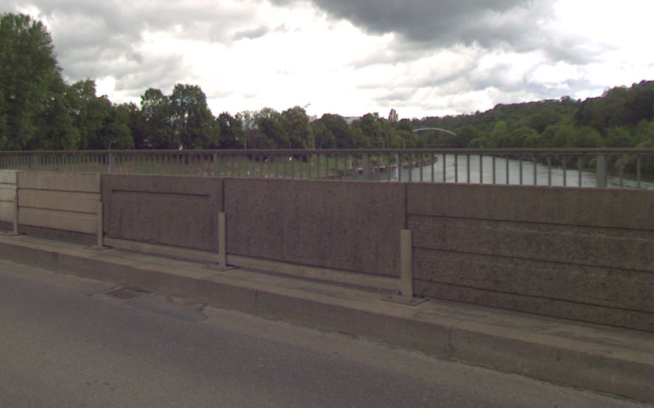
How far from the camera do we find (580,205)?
448cm

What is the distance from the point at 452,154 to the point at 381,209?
165 cm

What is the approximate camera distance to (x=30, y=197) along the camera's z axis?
28.8 ft

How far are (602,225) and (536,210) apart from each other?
1.34ft

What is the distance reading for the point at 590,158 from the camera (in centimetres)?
604

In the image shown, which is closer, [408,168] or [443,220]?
[443,220]

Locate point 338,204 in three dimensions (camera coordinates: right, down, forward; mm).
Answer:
(90, -6, 5650)

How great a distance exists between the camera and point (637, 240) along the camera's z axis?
14.1 feet

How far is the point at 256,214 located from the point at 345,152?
1630 millimetres

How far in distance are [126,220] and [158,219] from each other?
0.62 m

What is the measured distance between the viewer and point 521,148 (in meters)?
6.25

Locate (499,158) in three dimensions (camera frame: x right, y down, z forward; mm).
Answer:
(1655, -436, 6480)

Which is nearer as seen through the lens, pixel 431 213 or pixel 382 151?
pixel 431 213

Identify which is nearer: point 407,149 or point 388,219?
point 388,219

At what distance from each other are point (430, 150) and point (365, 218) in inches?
65.4

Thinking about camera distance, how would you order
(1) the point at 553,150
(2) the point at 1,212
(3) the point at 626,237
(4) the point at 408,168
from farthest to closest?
(2) the point at 1,212 → (4) the point at 408,168 → (1) the point at 553,150 → (3) the point at 626,237

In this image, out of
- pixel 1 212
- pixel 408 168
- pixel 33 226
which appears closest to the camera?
pixel 408 168

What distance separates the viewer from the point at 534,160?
614 cm

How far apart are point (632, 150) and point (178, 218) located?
14.2ft

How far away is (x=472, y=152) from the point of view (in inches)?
258

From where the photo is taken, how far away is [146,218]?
7269 millimetres

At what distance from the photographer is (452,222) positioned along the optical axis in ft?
16.6

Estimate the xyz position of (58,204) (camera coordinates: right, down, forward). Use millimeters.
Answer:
(-3500, 10, 8347)
